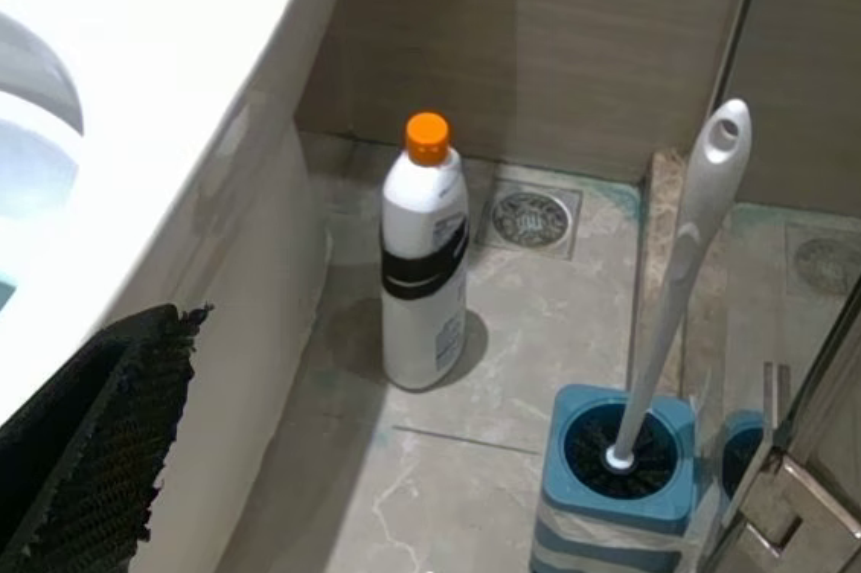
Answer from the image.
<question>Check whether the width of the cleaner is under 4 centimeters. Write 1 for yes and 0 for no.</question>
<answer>0</answer>
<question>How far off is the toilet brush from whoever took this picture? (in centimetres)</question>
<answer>49.7</answer>
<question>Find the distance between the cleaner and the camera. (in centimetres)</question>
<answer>74.9</answer>
